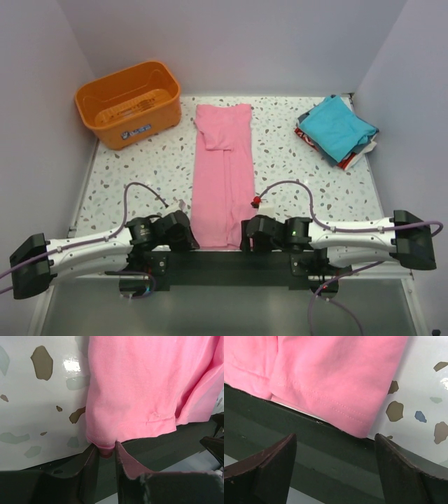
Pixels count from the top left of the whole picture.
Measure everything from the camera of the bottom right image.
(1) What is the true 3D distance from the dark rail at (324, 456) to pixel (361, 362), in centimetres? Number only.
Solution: 10.7
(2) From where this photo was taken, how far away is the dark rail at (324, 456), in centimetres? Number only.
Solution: 19.9
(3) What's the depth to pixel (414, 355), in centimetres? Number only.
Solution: 12.8
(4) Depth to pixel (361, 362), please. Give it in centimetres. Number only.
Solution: 14.3
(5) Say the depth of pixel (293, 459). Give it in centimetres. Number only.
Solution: 13.8
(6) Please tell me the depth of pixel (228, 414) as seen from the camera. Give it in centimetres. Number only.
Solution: 22.6
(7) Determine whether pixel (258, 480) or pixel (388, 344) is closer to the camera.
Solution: pixel (258, 480)
